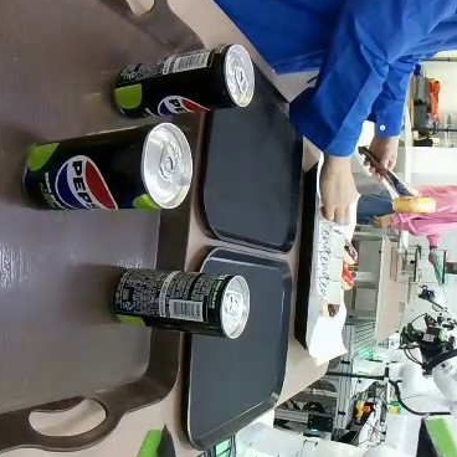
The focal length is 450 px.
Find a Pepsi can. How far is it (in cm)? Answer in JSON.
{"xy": [184, 301], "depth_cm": 35.1}
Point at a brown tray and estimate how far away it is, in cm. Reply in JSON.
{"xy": [21, 338], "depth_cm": 29.3}
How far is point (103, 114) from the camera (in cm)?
34.9
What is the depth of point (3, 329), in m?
0.276
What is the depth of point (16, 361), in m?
0.288
